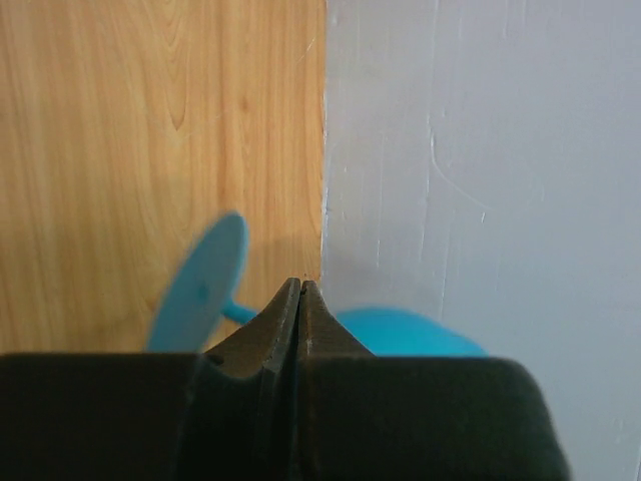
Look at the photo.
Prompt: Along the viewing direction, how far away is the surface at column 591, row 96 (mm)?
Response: Approx. 230 mm.

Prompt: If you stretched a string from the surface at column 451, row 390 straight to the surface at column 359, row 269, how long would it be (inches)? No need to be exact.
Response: Approx. 12 in.

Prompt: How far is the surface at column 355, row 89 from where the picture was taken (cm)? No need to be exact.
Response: Approx. 30 cm.

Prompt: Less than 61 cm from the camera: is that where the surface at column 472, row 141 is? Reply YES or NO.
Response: YES.

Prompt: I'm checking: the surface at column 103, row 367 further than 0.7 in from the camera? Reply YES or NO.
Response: YES.

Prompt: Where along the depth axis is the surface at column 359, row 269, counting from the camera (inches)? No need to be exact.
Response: Approx. 13 in.

